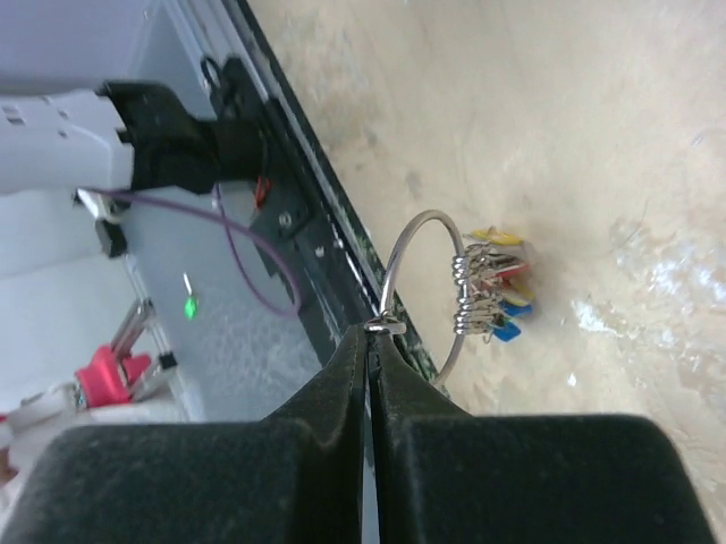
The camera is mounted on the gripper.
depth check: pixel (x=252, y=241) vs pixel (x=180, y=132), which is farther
pixel (x=252, y=241)

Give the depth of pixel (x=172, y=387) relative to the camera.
0.800 metres

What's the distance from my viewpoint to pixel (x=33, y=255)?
1.906 metres

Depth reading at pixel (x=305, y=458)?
0.036 metres

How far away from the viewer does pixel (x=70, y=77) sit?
0.625 metres

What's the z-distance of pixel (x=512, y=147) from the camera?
0.294 metres

